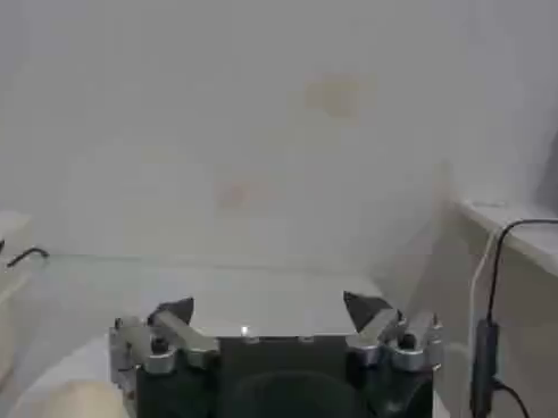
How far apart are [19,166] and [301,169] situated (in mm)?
500

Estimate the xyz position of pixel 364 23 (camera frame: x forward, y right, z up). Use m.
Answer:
(0.612, 0.137, 0.300)

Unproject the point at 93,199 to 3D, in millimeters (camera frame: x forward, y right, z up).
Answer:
(648, -337, 18)

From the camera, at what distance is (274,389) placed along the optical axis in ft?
0.339

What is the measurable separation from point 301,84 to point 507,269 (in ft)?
1.633

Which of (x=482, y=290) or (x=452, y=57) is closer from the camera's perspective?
(x=452, y=57)

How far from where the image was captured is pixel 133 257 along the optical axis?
0.689m

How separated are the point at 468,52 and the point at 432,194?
0.250 meters

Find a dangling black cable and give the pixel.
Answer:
[483,328]

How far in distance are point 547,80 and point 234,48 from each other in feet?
1.802

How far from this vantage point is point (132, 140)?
625 millimetres

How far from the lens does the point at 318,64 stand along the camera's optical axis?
0.623 m

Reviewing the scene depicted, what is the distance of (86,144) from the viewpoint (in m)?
0.619

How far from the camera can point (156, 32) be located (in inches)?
22.68

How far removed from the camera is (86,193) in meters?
0.644

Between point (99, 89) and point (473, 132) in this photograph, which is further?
point (473, 132)

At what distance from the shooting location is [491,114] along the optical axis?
690mm

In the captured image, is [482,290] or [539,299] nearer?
[539,299]
